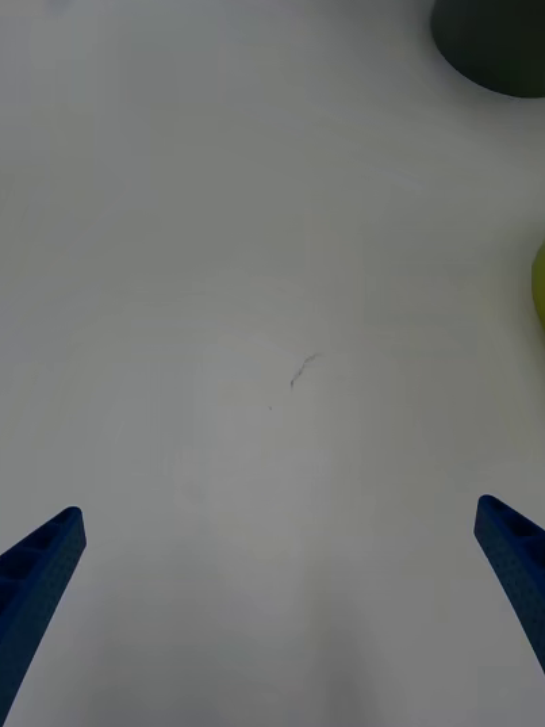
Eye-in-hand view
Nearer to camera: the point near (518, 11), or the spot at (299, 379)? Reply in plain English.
Pretty sure it's the spot at (299, 379).
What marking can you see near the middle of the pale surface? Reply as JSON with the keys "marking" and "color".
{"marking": "short thin scuff or scratch", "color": "dark gray"}
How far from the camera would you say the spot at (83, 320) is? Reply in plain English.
Looks like 35.4 cm.
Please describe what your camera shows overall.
I am looking down at a mostly empty, pale gray-white surface with a small dark mark on it. My two dark blue gripper fingers come in from the lower left and lower right. A dark rounded object is partly visible in the top right corner, and part of a yellow-green object shows at the right edge.
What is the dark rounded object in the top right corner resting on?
It appears to be resting on the pale gray-white surface.
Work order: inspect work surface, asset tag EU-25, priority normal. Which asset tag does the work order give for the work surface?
The work order gives the asset tag as EU-25.
